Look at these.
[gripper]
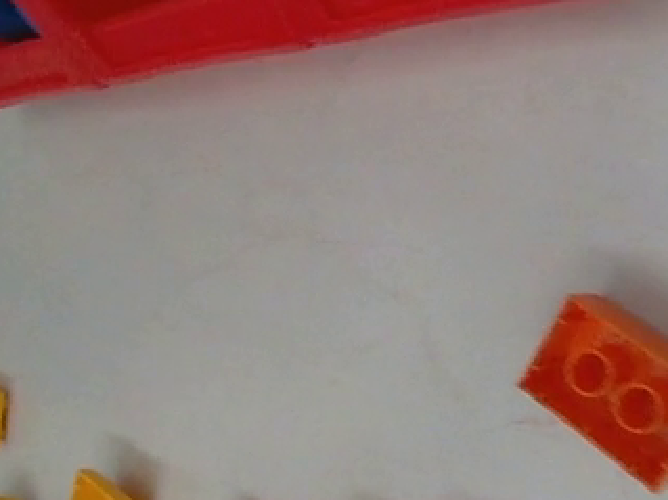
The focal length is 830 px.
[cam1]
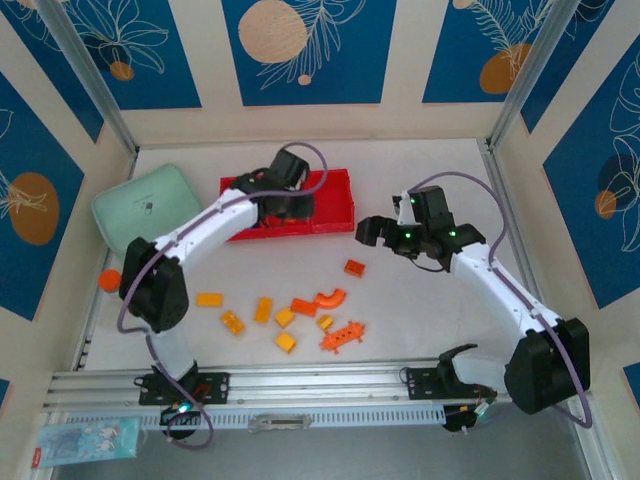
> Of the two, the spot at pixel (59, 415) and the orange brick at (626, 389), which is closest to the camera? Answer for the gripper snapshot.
That's the orange brick at (626, 389).
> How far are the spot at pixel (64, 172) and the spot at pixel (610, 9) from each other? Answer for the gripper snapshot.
It comes to 29.3 cm.
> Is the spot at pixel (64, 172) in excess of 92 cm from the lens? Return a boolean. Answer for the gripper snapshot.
false
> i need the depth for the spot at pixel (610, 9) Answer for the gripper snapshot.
It's about 24.3 cm away.
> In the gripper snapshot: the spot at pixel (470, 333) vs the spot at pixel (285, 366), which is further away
It's the spot at pixel (285, 366).
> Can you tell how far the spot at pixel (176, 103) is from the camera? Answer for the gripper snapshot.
About 37.5 cm.
